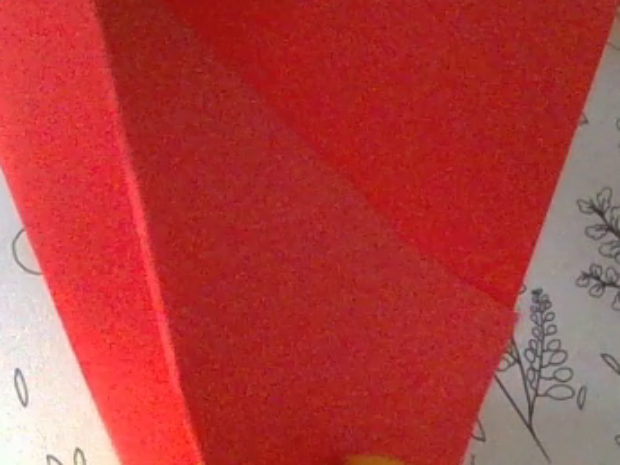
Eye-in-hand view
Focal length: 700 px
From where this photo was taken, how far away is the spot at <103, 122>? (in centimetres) 11.0 cm from the camera.
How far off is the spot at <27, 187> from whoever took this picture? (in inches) The camera is 4.3 in from the spot at <27, 187>.
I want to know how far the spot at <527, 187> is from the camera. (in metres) 0.118 m or so.
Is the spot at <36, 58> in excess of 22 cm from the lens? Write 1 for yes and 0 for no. 0
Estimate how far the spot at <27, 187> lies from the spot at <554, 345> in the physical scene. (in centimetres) They're about 9.1 cm apart.
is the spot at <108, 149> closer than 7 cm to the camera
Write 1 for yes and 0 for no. 0
